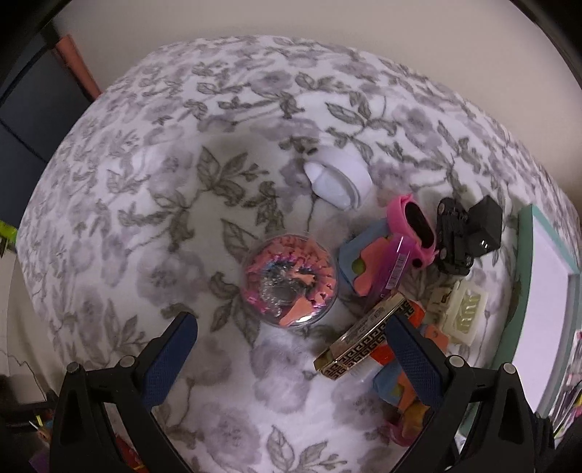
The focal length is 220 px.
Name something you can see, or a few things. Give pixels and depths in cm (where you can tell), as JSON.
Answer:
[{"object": "white round case", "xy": [340, 178]}, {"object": "floral blanket", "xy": [146, 204], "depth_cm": 20.1}, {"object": "pink watch", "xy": [413, 227]}, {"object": "dark cabinet", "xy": [22, 120]}, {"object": "gold patterned bar", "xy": [360, 337], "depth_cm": 13.5}]

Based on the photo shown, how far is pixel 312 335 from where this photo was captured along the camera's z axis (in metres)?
0.163

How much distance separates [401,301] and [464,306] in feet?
0.239

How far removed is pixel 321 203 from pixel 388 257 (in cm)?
7.7

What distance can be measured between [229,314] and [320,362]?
8.0 cm

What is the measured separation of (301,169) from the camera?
0.202 metres

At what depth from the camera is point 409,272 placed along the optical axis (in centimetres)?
17.1

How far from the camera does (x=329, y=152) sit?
0.155 metres

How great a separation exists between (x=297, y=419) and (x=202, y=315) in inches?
4.61

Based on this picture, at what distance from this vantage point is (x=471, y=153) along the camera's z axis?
0.659 ft

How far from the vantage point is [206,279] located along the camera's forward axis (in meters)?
0.178

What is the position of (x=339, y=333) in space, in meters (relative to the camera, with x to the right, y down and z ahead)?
(0.038, 0.065, 0.162)

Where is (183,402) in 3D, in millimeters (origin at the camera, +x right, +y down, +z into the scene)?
(-95, 135, 148)

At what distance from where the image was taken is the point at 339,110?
0.222 meters

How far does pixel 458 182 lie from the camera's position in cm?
19.2

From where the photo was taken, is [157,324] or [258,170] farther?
[258,170]

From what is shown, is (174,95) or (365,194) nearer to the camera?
(365,194)

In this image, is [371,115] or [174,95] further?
[174,95]
